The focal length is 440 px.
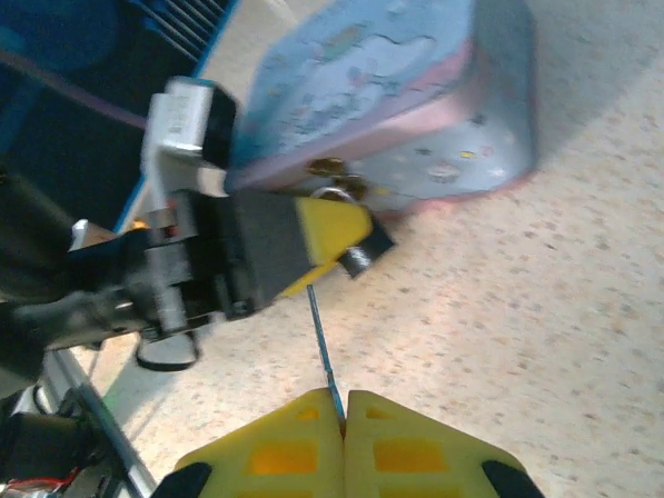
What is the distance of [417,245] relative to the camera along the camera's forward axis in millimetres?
246

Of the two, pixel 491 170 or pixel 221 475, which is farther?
pixel 491 170

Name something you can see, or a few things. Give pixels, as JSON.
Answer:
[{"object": "thin grey metal key", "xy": [323, 338]}]

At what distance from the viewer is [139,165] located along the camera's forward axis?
0.747m

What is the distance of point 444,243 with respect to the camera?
0.767ft

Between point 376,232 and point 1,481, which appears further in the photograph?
point 1,481

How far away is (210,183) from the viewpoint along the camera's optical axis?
498 mm

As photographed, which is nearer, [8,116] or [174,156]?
[174,156]

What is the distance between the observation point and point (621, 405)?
5.93 inches

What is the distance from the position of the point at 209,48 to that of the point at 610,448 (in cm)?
84.6

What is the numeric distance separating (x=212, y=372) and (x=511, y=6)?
0.306m

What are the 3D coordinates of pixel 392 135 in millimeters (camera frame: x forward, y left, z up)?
(195, -27, 51)

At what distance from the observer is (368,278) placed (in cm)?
26.2

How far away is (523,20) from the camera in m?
0.231

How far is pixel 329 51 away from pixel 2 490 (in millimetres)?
430

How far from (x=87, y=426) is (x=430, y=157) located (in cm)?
41.7

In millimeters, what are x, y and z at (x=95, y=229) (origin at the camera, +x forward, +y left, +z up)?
(561, 304, 25)

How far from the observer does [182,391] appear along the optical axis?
1.156 ft
